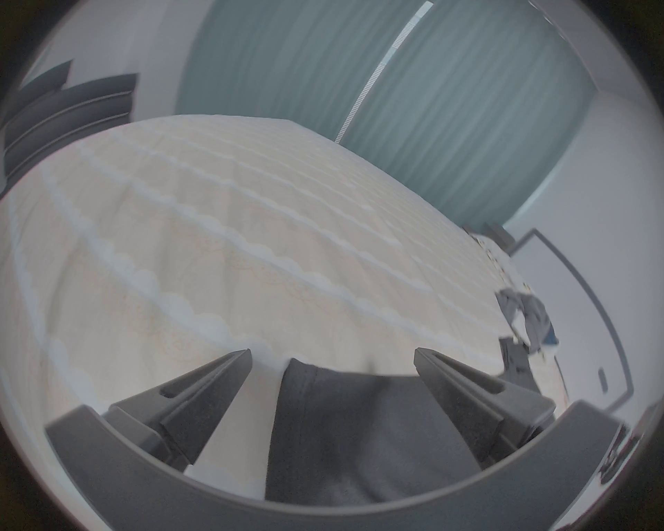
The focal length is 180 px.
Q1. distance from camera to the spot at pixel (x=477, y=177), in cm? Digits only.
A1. 109.7

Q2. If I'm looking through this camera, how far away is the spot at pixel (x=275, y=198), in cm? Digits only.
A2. 22.0

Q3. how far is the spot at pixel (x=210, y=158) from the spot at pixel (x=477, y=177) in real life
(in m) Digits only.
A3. 1.708

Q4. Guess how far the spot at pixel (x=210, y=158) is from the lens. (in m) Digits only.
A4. 0.219

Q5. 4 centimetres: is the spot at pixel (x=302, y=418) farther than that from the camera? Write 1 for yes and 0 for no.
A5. 1

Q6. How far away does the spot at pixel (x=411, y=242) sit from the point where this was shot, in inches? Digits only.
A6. 13.5

